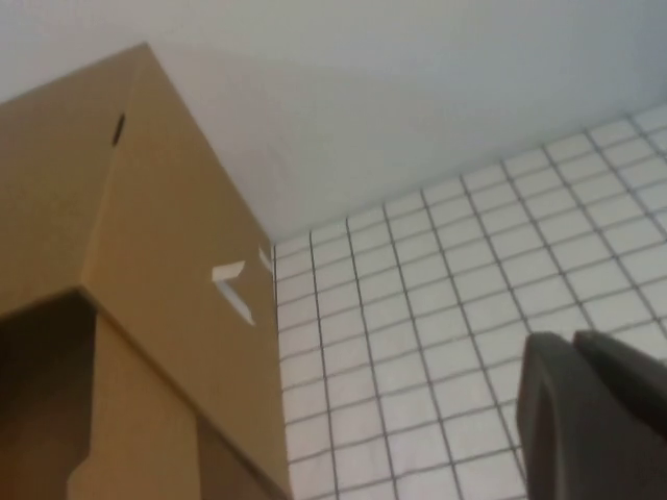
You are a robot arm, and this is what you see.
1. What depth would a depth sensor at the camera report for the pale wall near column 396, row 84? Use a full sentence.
The estimated depth of the pale wall near column 396, row 84 from the camera is 64.8 centimeters.
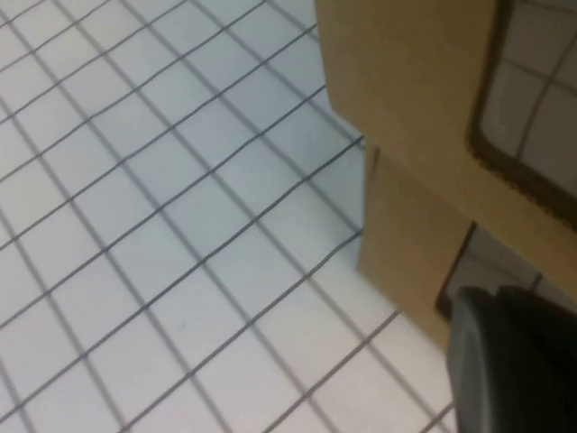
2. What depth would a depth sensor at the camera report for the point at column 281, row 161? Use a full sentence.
The estimated depth of the point at column 281, row 161 from the camera is 36.3 centimeters.
